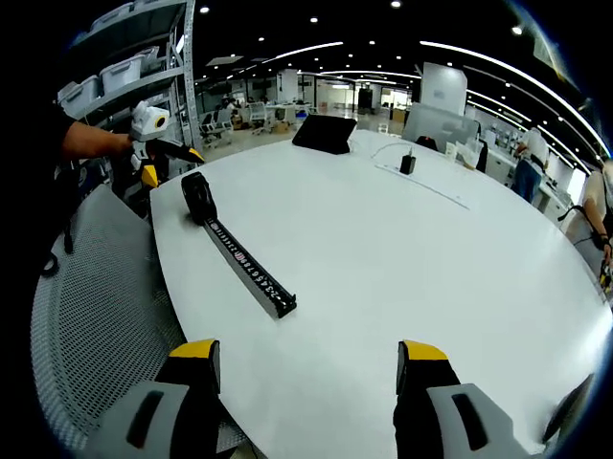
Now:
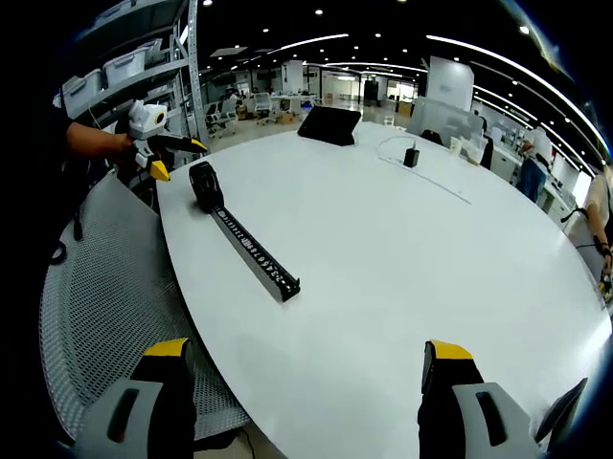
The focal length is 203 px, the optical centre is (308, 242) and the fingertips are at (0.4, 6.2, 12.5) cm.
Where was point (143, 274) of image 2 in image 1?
[134, 288]
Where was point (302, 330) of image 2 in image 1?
[298, 346]
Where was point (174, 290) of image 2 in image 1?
[166, 304]
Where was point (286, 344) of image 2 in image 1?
[282, 362]
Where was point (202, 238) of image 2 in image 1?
[195, 251]
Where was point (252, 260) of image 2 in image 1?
[246, 275]
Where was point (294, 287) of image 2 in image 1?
[290, 303]
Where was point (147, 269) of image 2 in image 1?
[139, 282]
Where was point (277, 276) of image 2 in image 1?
[272, 292]
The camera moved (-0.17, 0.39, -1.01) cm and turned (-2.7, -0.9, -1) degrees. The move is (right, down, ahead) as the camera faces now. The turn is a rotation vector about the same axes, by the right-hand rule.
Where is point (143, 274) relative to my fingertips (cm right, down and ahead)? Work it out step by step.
In image 1: (134, 288)
Lens distortion: too large to triangulate
Depth ≈ 20.7 cm
Right of the camera ≈ -22.7 cm
Down from the camera ≈ 4.5 cm
Offset = (right, down, depth) - fingertips = (-22.7, 4.5, 20.7) - (0.4, 6.2, 12.5) = (-23.1, -1.7, 8.2) cm
Would the fingertips close on that exact spot? no
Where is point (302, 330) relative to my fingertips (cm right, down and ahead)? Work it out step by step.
In image 1: (298, 346)
Lens distortion: small
With the camera's turn undone = (298, 346) rotated by (2.7, 0.9, 1) degrees = (300, 334)
Shift in y = 334 - 330 = 4 px, too small to triangulate
Depth ≈ 19.1 cm
Right of the camera ≈ -0.7 cm
Down from the camera ≈ 8.9 cm
Offset = (right, down, depth) - fingertips = (-0.7, 8.9, 19.1) - (0.4, 6.2, 12.5) = (-1.1, 2.7, 6.6) cm
Would the fingertips close on that exact spot? no
